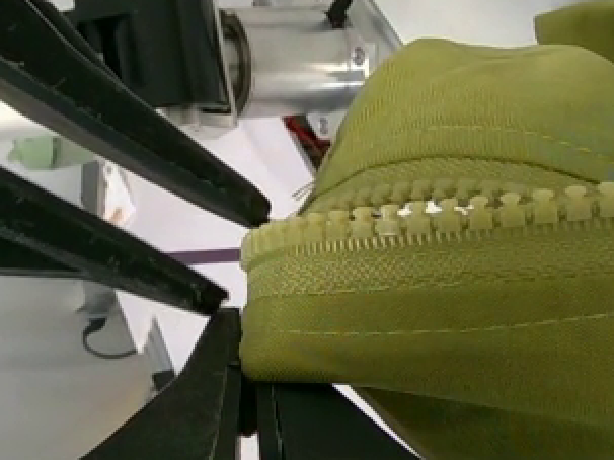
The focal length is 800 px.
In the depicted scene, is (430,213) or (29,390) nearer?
(430,213)

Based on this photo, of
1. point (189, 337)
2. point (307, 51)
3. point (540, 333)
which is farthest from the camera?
point (189, 337)

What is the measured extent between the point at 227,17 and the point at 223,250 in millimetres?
291

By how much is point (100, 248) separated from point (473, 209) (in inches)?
2.43

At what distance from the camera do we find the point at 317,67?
463 millimetres

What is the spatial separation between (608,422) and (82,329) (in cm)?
136.2

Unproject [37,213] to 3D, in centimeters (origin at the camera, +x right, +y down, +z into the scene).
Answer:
(-4.2, -0.3, 12.2)

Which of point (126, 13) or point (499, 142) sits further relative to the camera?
point (126, 13)

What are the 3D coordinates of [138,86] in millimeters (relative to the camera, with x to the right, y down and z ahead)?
(-86, -74, 403)

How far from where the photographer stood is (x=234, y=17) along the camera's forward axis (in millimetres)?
444

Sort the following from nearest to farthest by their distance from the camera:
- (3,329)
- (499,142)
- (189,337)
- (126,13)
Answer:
(499,142)
(126,13)
(189,337)
(3,329)

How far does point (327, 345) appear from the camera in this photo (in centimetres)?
10.0

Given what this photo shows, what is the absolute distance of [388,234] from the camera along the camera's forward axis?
0.322ft

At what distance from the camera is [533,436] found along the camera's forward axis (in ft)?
0.34

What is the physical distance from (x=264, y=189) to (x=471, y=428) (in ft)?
1.69

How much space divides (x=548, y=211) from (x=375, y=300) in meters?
0.02

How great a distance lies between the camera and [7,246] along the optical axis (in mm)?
153

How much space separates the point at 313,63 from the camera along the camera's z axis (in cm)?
46.1

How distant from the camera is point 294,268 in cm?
10.2

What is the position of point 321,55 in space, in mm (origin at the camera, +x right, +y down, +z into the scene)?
(8, -101, 462)

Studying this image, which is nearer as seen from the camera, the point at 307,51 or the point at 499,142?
the point at 499,142

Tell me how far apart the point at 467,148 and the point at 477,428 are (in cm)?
3.8

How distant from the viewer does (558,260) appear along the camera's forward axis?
0.301ft
